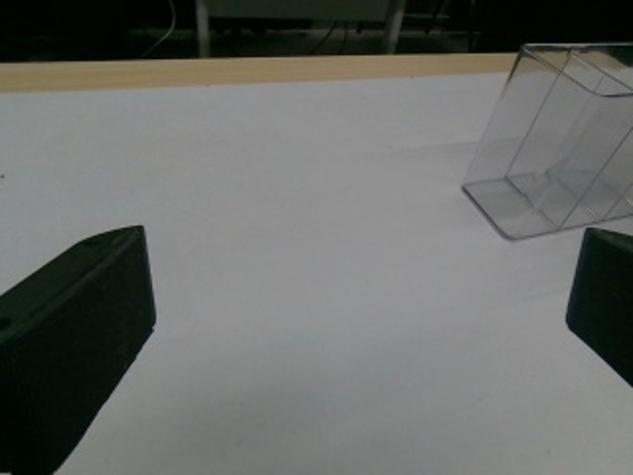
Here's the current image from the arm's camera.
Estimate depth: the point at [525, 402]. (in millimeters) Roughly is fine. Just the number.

195

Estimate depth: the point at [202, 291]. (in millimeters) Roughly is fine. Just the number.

219

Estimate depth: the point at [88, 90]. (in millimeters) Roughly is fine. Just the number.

372

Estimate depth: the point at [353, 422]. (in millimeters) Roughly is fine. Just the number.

181

